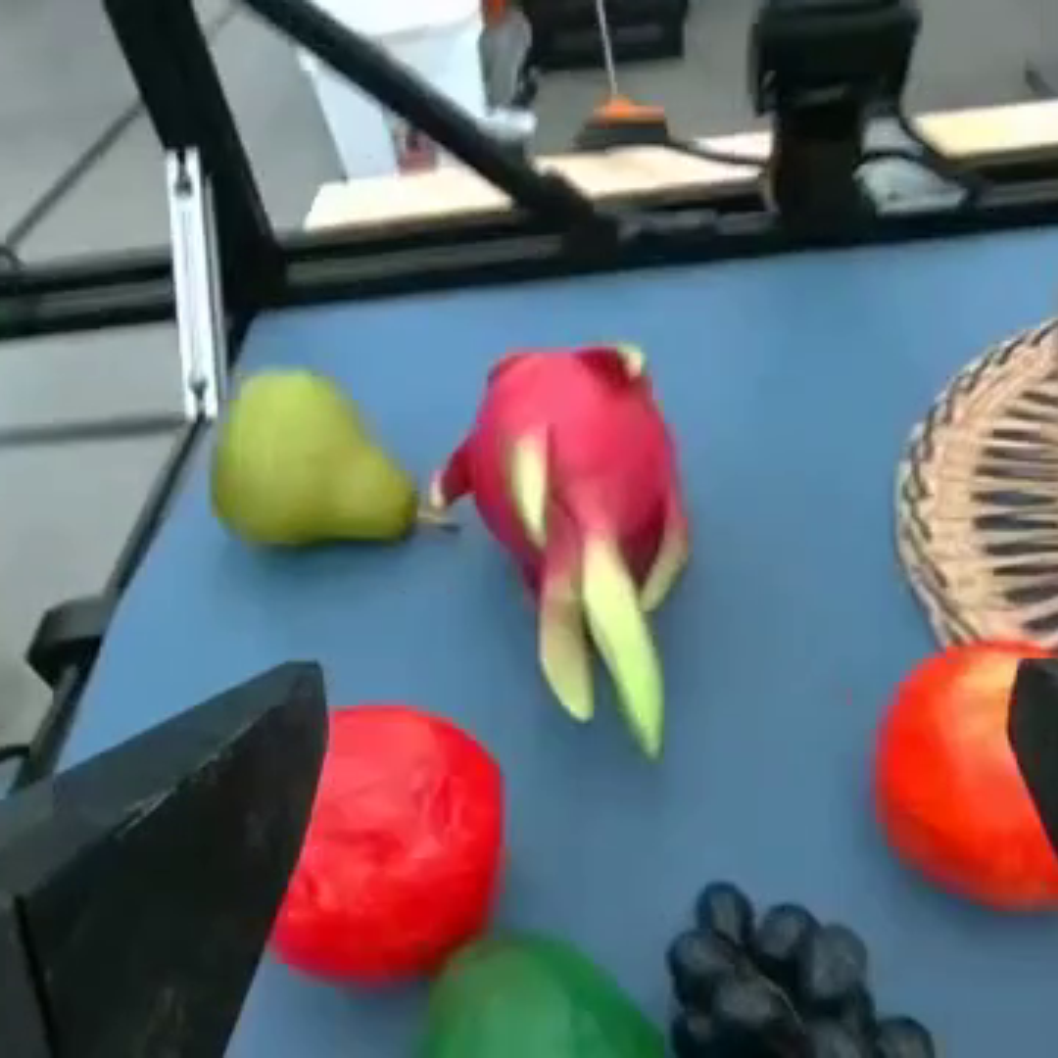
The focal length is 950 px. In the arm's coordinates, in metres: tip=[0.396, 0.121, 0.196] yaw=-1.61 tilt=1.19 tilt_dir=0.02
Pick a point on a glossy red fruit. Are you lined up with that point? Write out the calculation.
Glossy red fruit: pixel (389, 897)
Where the gripper would land, going straight down: below the image
Gap right in the image ≈ -0.084 m
Gap up in the image ≈ 0.054 m
Image right, in the arm's axes = (cos(yaw), sin(yaw)) = (cos(-1.61), sin(-1.61)) = (-0.039, -0.999)
Image up, in the arm's axes = (-sin(yaw), cos(yaw)) = (0.999, -0.039)
Move = gap right * image right + gap up * image up = -0.084 * (-0.039, -0.999) + 0.054 * (0.999, -0.039) = (0.057, 0.082) m
Target = tip + move = (0.396, 0.121) + (0.057, 0.082) = (0.453, 0.203) m
Length of the move = sqrt(0.057^2 + 0.082^2) = 0.100 m
Lined up (within 0.02 m)? 0.100 >= 0.02, so no
